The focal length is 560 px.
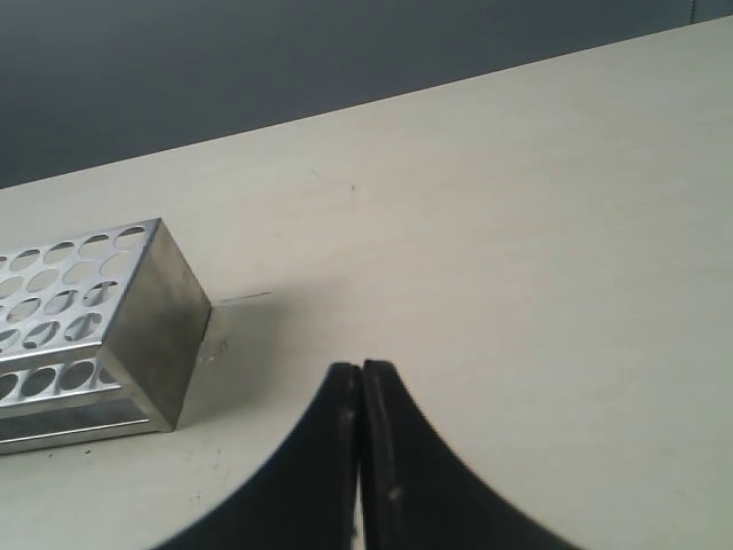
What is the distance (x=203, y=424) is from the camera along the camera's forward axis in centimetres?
34.2

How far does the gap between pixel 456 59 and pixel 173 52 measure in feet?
1.45

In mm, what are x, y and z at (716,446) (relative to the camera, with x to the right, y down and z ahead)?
(160, 89, 260)

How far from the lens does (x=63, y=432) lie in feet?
1.14

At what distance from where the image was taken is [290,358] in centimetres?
36.7

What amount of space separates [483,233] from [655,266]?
114mm

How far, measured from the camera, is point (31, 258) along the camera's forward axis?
0.39 meters

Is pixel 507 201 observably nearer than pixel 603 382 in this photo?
No

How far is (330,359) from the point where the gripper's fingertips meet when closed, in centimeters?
24.1

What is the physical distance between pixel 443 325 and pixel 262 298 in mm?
142

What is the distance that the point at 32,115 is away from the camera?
0.99m

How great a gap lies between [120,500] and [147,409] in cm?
4.9

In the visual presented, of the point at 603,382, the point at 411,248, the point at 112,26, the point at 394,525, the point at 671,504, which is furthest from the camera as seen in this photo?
the point at 112,26

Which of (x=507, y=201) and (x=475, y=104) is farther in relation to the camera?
(x=475, y=104)

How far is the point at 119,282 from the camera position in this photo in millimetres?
331

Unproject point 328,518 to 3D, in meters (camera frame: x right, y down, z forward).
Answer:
(-0.004, 0.030, 0.064)

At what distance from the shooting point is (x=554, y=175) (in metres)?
0.45

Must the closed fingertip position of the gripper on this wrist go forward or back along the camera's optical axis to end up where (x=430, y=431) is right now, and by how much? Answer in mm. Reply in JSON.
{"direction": "back", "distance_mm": 31}

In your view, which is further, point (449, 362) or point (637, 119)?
point (637, 119)

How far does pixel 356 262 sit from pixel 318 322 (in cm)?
6.2

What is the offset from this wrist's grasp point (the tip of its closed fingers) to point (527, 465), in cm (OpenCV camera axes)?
(7.8, 7.1, 15.3)

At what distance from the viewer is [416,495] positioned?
0.231 feet

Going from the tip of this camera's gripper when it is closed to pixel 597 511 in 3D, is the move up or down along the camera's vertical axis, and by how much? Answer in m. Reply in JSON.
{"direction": "down", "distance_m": 0.082}

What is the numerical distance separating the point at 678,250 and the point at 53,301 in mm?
385

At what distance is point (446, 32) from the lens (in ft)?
2.76

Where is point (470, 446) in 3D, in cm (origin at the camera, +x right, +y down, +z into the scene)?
(5.3, 9.9, 28.8)

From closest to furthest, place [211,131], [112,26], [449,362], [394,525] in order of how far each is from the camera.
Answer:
[394,525], [449,362], [112,26], [211,131]
